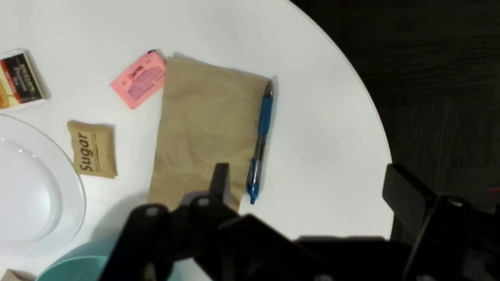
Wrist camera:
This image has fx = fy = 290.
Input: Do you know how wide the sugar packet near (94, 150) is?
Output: 1.8 in
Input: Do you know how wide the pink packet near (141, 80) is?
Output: 1.4 in
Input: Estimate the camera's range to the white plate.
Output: 13.1 in
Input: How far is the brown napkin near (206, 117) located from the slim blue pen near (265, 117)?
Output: 2.4 in
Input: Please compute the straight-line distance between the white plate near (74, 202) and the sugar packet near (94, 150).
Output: 3.1 in
